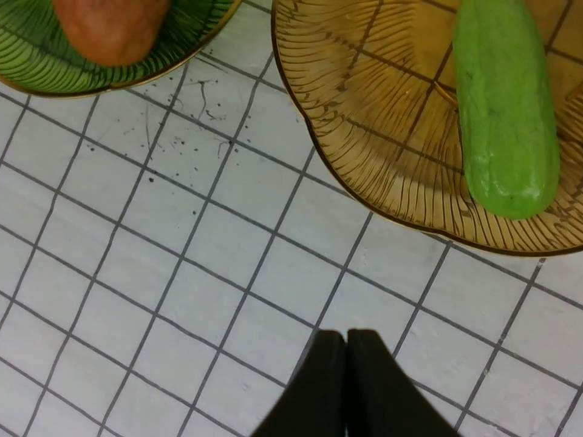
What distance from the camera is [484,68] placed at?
26.7 cm

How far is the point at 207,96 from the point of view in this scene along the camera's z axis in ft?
1.156

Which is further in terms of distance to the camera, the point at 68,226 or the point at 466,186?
the point at 68,226

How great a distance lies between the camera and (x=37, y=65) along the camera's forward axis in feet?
1.198

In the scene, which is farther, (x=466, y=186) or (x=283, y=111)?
(x=283, y=111)

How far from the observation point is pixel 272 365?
336mm

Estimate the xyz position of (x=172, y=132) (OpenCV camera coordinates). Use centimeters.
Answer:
(-7.5, -5.5, 35.8)

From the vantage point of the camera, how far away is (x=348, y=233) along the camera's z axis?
327 mm

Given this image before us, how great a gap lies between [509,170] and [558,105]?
0.218 ft

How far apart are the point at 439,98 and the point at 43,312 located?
29.0 centimetres

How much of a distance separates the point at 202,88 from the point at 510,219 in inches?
7.96

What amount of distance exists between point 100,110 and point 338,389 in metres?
0.326

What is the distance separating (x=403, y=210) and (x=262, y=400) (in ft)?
0.483

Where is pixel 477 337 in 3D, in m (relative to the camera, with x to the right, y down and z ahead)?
(0.105, 0.067, 0.306)

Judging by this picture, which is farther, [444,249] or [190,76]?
[190,76]

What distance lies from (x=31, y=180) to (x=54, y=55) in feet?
0.276

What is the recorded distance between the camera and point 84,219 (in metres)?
0.373

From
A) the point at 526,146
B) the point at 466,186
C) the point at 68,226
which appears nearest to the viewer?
the point at 526,146

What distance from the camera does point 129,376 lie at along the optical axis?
0.361 m

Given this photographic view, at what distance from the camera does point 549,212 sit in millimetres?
279

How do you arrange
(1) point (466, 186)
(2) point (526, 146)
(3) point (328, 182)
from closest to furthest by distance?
(2) point (526, 146)
(1) point (466, 186)
(3) point (328, 182)

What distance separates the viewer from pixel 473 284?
1.008 ft

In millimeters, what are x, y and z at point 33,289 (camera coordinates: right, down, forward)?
(-172, 48, 381)
